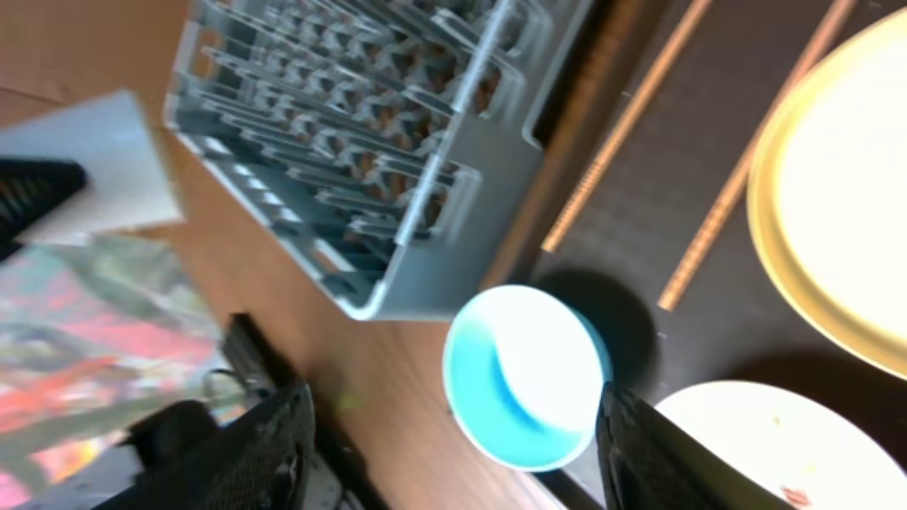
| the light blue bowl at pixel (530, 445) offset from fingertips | Right: 5.5 centimetres, down: 17.9 centimetres, forward: 16.0 centimetres. |
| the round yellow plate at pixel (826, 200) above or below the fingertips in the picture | Above. |
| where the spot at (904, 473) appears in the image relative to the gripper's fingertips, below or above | Below. |
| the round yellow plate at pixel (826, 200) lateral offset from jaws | Right: 20.1 centimetres. |
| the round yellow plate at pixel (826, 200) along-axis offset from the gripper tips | 16.3 centimetres. |
